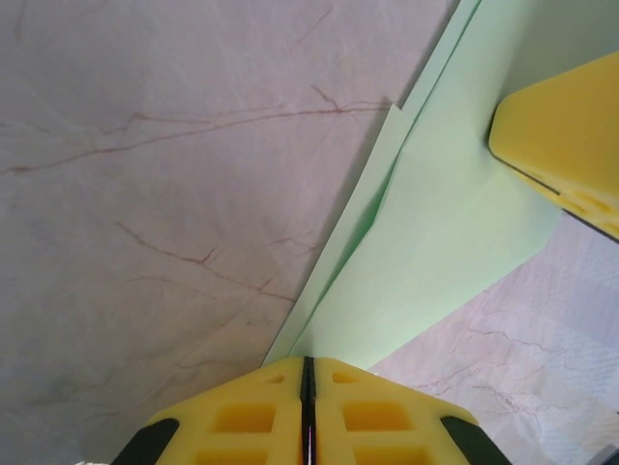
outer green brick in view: No.
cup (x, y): Cup not visible.
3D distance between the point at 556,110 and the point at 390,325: 6.6 cm.
